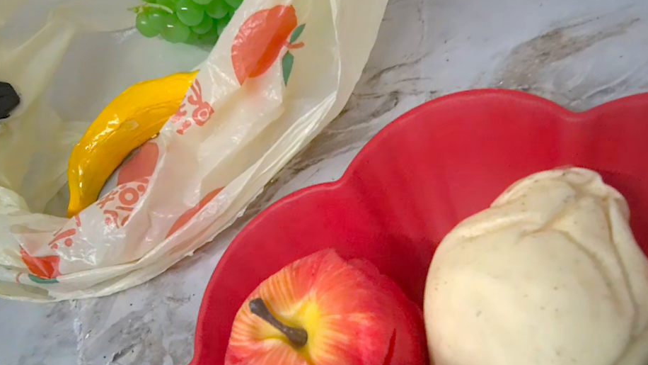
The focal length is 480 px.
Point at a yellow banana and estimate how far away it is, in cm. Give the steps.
Position in the image: (145, 105)
Edges: (68, 188), (174, 74)
Apparent size = sqrt((174 - 68)^2 + (188 - 74)^2) = 156 px
Actual size ≈ 10.9 cm
Distance = focal length * actual size / apparent size = 480 * 10.9 / 156 = 33.5 cm
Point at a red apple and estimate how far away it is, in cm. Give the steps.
Position in the image: (329, 329)
Edges: (231, 334), (423, 333)
Apparent size = sqrt((423 - 231)^2 + (334 - 333)^2) = 192 px
Actual size ≈ 6.1 cm
Distance = focal length * actual size / apparent size = 480 * 6.1 / 192 = 15.2 cm
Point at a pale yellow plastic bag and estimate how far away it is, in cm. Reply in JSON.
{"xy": [32, 16], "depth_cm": 32.4}
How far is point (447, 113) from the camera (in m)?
0.185
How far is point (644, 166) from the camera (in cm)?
15.7
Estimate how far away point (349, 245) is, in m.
0.202
